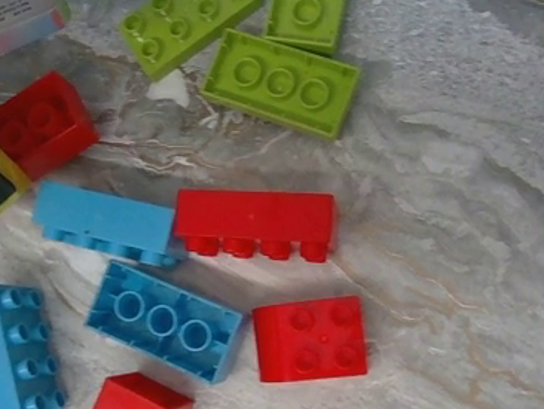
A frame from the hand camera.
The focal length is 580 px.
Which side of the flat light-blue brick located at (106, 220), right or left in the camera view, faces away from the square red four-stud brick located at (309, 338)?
left
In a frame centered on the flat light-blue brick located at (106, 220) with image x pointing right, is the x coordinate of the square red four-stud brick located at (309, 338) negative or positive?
positive
